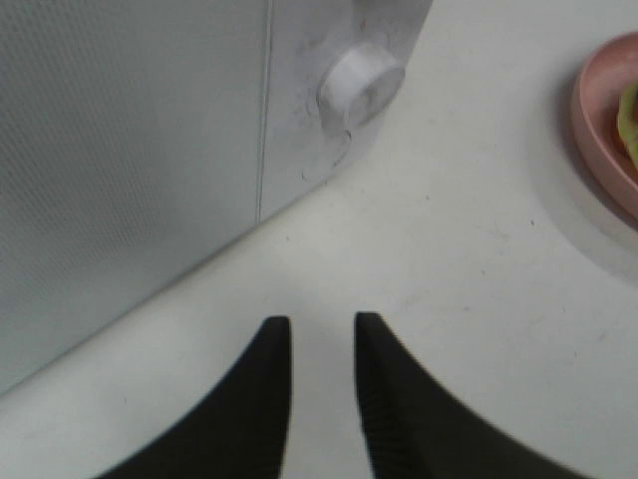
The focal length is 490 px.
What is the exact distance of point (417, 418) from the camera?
75 millimetres

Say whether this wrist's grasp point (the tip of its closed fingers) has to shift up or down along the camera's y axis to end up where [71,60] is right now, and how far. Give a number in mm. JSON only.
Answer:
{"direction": "up", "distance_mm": 72}

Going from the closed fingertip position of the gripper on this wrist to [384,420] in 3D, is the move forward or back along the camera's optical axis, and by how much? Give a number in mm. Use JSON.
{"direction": "back", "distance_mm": 37}

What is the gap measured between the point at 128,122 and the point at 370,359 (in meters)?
0.108

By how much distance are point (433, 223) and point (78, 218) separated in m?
0.219

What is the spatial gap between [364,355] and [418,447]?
3.4 cm

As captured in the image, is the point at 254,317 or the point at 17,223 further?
the point at 254,317

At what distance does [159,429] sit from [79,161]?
152mm

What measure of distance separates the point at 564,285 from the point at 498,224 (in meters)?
0.055

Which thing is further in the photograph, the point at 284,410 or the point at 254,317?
the point at 254,317

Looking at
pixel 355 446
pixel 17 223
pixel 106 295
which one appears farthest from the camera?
pixel 355 446

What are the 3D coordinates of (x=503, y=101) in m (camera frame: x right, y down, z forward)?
(0.147, -0.092, 0.390)

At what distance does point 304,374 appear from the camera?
265 millimetres

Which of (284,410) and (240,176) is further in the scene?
(240,176)

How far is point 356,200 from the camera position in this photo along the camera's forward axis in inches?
12.72

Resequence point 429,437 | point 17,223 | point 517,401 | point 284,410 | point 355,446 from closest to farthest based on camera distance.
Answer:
point 429,437
point 284,410
point 17,223
point 355,446
point 517,401

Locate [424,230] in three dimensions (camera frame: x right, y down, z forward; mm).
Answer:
(69, 8, 319)

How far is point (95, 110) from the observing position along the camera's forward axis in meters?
0.143

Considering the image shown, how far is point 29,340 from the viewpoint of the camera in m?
0.211

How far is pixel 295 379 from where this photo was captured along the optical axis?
263 mm

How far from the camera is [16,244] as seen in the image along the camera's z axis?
0.161 meters

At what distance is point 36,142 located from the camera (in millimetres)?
137

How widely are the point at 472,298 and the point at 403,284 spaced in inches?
1.68

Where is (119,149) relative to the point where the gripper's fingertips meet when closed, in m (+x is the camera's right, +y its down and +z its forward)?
(-0.064, -0.054, 0.040)

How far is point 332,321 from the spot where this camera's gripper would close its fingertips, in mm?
163

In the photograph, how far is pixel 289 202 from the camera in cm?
29.3

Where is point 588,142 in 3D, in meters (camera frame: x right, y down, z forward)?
(0.189, -0.053, 0.346)
